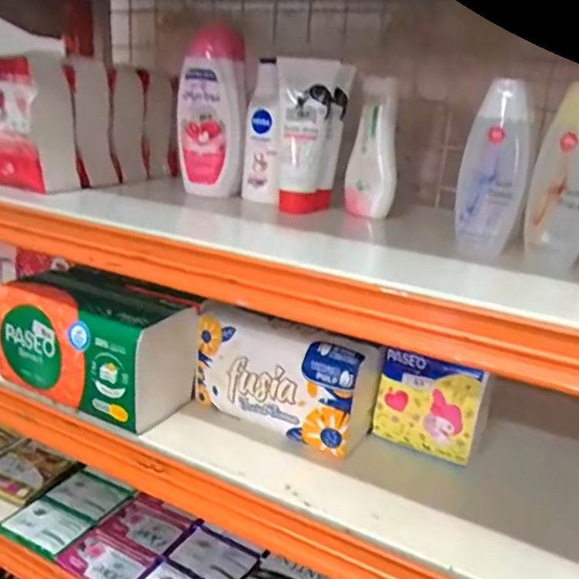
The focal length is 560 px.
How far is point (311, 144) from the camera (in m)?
0.556
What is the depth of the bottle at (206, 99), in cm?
60.7
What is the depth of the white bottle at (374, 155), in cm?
57.8
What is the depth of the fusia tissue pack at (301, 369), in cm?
55.1
